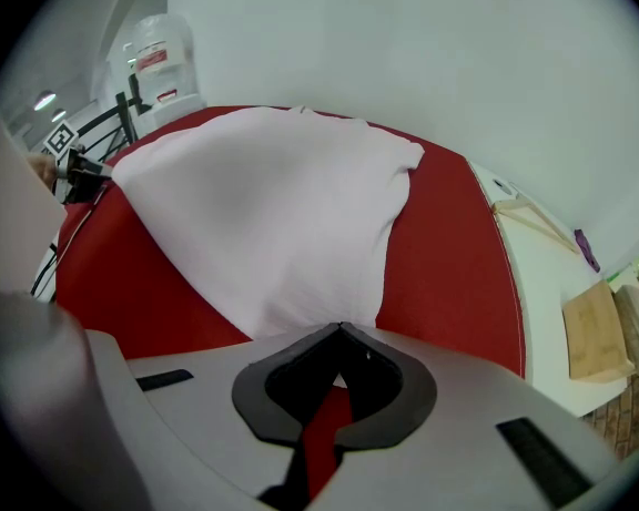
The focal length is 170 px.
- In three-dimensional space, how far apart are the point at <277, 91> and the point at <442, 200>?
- 26.9 inches
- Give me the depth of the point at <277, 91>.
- 18.2 inches
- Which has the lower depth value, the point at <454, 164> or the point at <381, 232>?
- the point at <381, 232>
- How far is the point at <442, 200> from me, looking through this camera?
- 7.9 inches
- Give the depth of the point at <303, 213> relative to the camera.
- 6.3 inches
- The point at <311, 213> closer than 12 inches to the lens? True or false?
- true
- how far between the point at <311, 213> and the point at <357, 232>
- 2.0 inches
